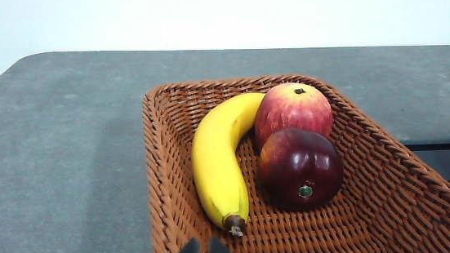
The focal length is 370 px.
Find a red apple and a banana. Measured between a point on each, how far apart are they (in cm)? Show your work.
Red apple: at (292, 110), depth ≈ 31.6 cm
Banana: at (219, 160), depth ≈ 29.1 cm
Offset across the image ≈ 7.6 cm
Depth offset = 31.6 - 29.1 = 2.5 cm
Straight-line distance = √(offset across the image² + depth offset²) = √(7.6² + 2.5²) = 8.0 cm
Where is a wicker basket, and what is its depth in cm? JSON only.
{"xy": [378, 209], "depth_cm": 27.8}
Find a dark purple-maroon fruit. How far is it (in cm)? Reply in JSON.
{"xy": [300, 168], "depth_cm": 26.9}
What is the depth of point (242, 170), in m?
0.34
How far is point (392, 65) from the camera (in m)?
0.62
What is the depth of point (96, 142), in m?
0.41
